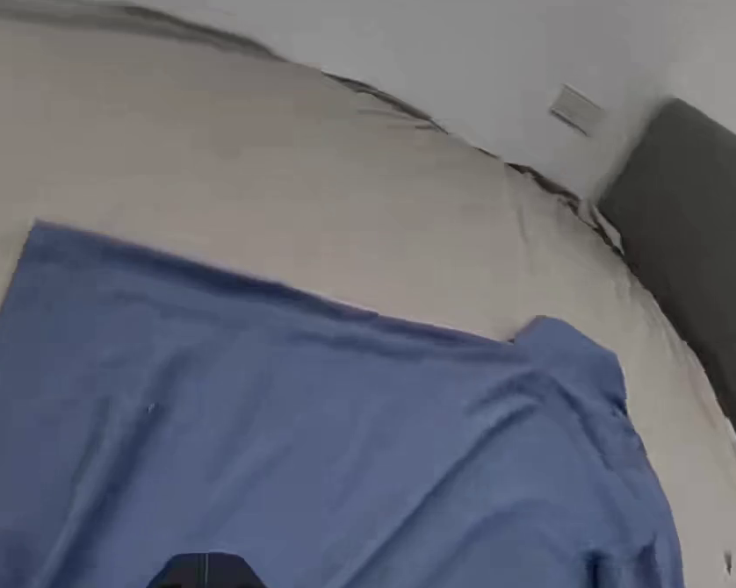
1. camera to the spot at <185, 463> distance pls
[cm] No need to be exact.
26cm
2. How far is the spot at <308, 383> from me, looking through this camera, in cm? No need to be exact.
36cm
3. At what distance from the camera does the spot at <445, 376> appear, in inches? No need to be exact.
18in
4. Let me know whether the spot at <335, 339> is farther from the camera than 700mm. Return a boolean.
False
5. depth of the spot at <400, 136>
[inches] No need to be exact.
42in
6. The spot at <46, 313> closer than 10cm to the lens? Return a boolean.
False
